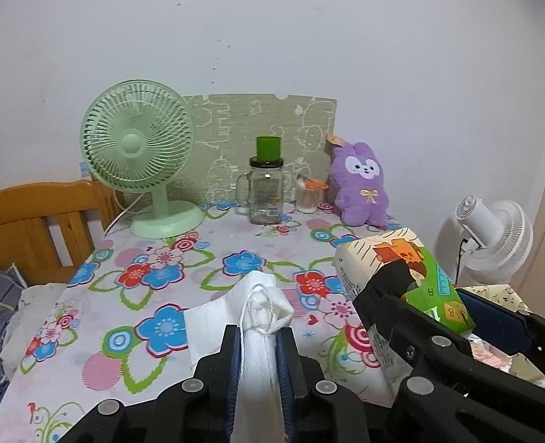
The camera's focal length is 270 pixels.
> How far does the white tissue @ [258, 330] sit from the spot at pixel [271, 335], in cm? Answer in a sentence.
The actual distance between the spot at pixel [271, 335] and the white tissue @ [258, 330] is close to 0.6 centimetres.
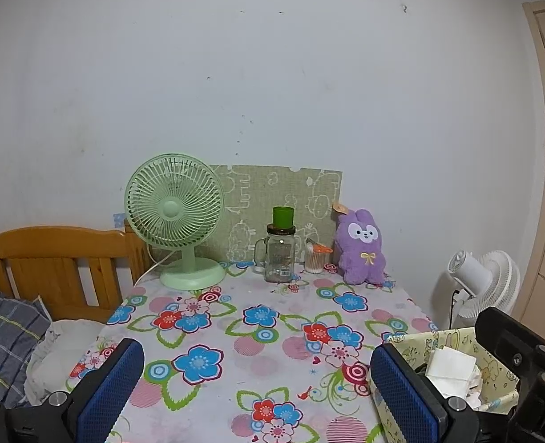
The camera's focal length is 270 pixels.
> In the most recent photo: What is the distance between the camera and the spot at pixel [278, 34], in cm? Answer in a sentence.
The camera sees the spot at pixel [278, 34] at a depth of 66.3 centimetres.
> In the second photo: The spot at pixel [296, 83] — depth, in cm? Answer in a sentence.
Measured from the camera, the spot at pixel [296, 83] is 70.7 centimetres away.
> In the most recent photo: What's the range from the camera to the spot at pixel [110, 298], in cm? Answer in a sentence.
The spot at pixel [110, 298] lies at roughly 77.6 centimetres from the camera.
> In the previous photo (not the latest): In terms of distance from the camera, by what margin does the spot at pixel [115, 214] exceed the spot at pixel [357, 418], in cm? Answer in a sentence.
The extra depth of the spot at pixel [115, 214] over the spot at pixel [357, 418] is 59.7 centimetres.
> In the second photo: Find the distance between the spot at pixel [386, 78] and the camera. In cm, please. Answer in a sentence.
Looking through the camera, the spot at pixel [386, 78] is about 71.4 centimetres away.
